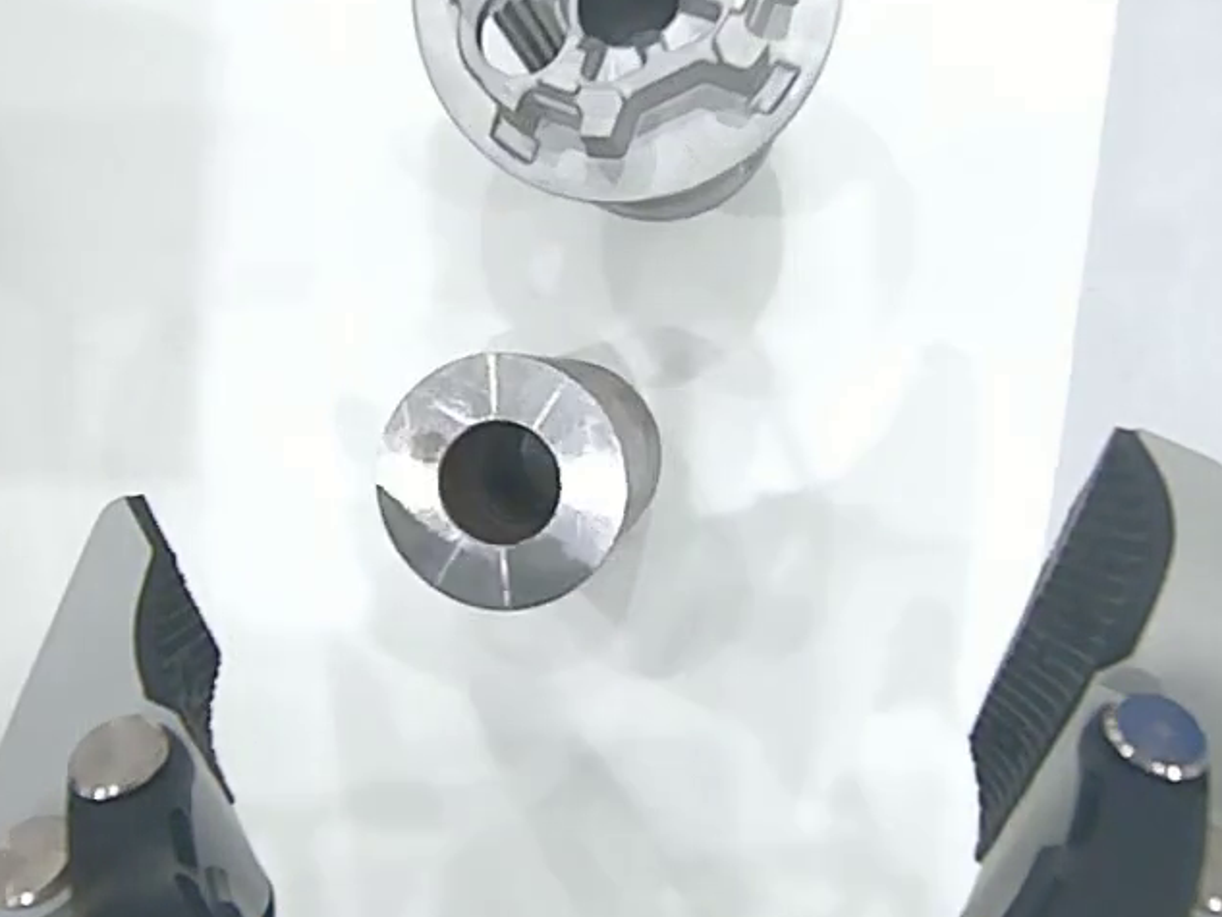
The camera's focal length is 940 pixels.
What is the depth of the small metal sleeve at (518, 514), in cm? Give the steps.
True size ≈ 3.8 cm
Endpoints: (518, 354), (518, 609)
Apparent size = 609 - 354 = 255 px
Distance from the camera = focal length * true size / apparent size = 940 * 3.8 / 255 = 14.0 cm
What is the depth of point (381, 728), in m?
0.20
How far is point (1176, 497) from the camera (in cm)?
8.8
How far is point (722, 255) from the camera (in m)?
0.18
